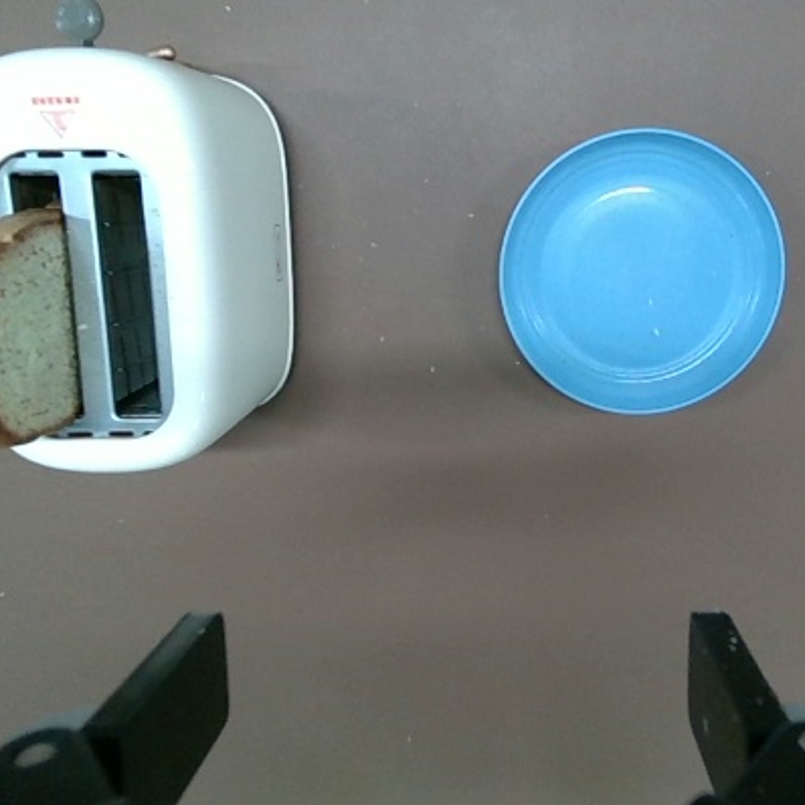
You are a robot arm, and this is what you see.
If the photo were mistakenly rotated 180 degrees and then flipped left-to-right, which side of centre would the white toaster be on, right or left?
Left.
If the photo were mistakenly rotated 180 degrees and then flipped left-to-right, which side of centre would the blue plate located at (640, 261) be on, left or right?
Right.
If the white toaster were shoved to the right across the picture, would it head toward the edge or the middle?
The middle.
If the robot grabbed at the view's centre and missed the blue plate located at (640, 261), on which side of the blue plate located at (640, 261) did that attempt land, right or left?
Left.
